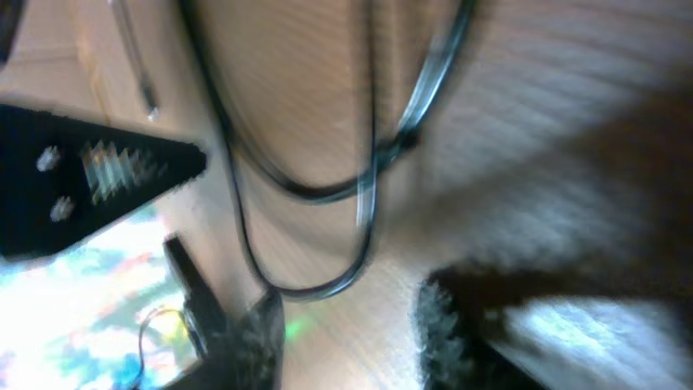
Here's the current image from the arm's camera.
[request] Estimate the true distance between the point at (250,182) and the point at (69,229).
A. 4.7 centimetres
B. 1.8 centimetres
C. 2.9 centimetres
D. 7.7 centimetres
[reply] D
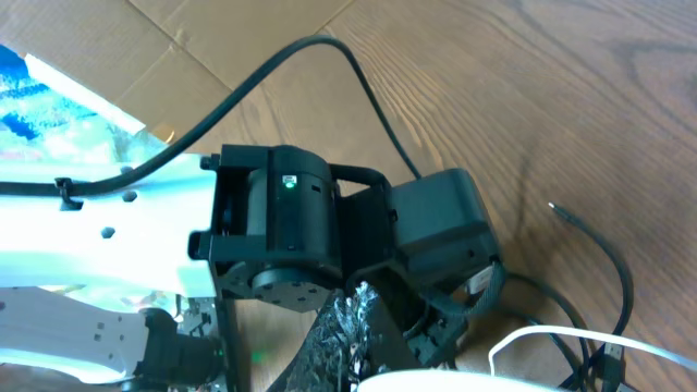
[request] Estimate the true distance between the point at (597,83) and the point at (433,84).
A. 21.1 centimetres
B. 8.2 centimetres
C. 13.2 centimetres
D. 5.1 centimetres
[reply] A
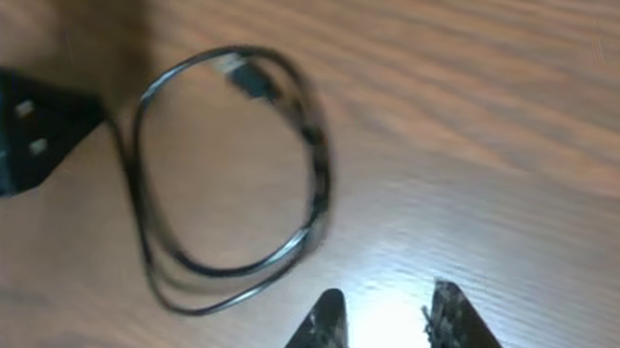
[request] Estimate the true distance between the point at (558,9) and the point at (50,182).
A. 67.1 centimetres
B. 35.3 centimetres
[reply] B
